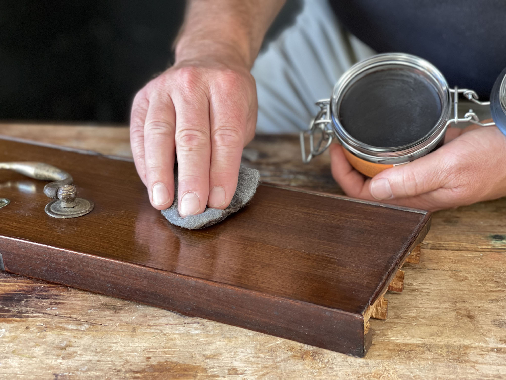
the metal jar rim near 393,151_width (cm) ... 8.4
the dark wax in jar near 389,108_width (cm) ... 7.3
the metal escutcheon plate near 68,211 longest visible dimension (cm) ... 3.4
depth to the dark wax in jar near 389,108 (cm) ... 55.2
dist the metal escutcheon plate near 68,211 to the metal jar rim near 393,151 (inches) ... 9.0
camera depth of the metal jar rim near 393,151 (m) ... 0.531
